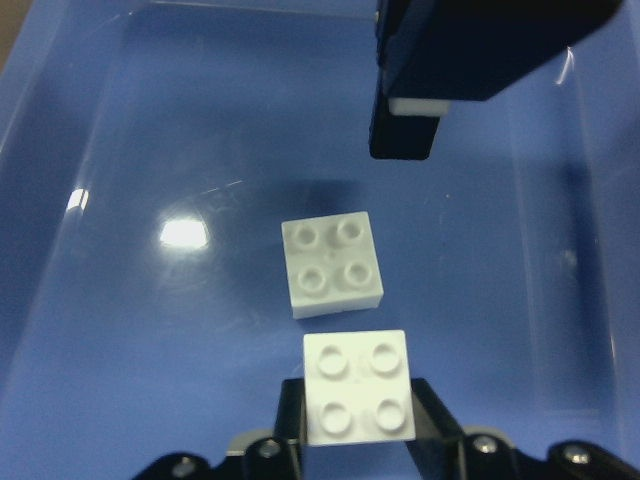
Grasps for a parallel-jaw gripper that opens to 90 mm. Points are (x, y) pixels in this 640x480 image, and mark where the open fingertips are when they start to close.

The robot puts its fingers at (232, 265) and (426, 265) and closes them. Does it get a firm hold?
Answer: Yes

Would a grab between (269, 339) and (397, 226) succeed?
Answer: Yes

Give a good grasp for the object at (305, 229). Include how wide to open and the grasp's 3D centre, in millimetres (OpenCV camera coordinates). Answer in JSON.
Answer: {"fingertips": [[258, 281], [400, 261]], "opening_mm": 55, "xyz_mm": [3, 12, 176]}

